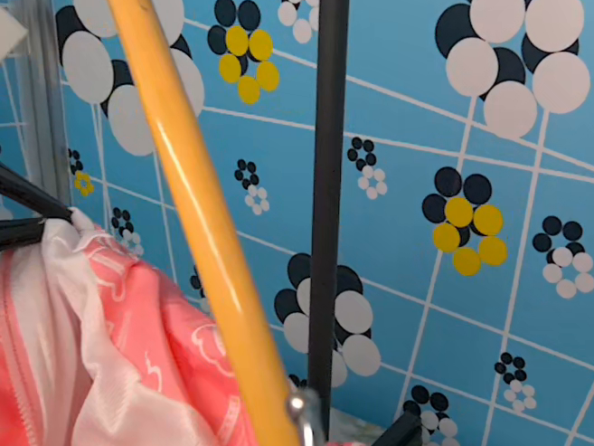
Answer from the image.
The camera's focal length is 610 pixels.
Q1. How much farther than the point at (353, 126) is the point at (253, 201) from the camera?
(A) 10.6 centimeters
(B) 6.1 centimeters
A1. (A)

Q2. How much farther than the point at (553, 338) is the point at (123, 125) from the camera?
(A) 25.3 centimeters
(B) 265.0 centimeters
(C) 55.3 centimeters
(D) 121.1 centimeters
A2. (A)

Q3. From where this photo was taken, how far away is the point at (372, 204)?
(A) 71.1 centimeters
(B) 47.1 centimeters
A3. (A)

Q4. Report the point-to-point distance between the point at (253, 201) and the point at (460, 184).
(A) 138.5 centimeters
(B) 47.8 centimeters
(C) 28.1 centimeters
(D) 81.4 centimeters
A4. (C)

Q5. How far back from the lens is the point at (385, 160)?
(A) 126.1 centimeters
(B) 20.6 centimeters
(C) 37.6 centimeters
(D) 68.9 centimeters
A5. (D)

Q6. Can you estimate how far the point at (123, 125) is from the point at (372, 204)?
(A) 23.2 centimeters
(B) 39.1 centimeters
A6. (B)

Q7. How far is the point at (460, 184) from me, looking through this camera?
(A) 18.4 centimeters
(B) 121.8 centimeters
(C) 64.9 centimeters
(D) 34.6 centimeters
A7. (C)

